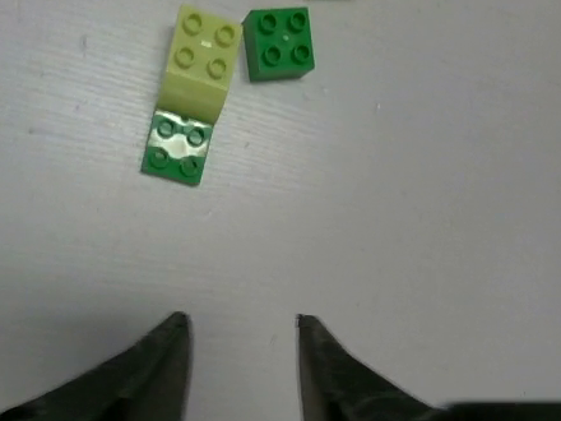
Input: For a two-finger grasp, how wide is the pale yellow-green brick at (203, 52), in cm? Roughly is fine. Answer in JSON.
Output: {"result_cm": 3}
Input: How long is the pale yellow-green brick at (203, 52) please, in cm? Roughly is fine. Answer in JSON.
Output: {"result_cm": 5}
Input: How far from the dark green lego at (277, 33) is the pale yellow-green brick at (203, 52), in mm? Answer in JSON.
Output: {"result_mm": 44}
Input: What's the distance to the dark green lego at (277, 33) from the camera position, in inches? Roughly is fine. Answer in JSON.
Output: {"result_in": 10}
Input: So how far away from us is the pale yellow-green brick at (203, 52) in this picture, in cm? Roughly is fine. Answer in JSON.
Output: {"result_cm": 24}
